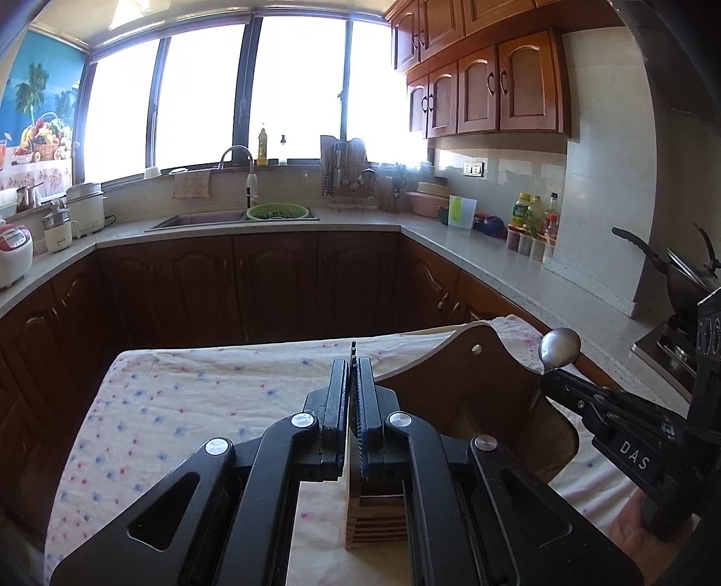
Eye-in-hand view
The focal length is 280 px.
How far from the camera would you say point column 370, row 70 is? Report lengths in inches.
~57.5 inches
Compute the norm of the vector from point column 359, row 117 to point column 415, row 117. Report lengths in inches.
~15.6 inches
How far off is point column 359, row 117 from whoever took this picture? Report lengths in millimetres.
~1599 millimetres
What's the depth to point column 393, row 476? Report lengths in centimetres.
~6.6 centimetres
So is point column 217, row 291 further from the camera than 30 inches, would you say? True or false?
true
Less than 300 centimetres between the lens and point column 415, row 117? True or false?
true
